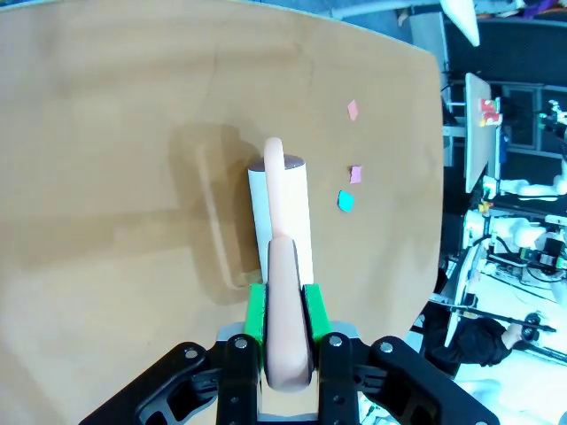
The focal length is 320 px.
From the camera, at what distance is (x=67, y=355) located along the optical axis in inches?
5.81

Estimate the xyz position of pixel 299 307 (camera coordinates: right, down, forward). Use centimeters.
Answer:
(0.7, 3.9, 13.3)

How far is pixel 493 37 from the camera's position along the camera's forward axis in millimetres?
3069

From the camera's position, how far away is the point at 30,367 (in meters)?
0.13

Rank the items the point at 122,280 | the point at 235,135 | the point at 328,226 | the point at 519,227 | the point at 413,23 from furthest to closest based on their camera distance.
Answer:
the point at 413,23
the point at 519,227
the point at 328,226
the point at 235,135
the point at 122,280

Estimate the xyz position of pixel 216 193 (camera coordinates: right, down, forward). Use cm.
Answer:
(-4.6, -1.7, 21.8)

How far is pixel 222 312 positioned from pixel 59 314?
0.402 ft

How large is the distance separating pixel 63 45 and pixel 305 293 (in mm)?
180

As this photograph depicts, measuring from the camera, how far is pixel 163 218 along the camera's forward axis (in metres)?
0.19

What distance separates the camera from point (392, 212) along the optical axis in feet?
1.50

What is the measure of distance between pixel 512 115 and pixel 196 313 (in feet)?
14.35

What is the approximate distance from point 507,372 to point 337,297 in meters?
3.54

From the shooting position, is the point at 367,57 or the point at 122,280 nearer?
the point at 122,280

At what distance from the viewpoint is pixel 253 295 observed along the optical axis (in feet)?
0.46

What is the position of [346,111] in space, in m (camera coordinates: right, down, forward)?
(0.070, -0.116, 0.333)

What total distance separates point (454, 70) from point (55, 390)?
4813mm

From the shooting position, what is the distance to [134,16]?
0.15 meters

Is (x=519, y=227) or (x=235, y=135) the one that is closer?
(x=235, y=135)

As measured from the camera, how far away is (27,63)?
0.11m

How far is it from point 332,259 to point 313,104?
0.543 feet

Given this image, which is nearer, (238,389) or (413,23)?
(238,389)

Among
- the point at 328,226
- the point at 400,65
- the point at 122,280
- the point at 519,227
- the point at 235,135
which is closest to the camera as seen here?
the point at 122,280

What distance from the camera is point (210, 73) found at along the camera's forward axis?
0.20 metres
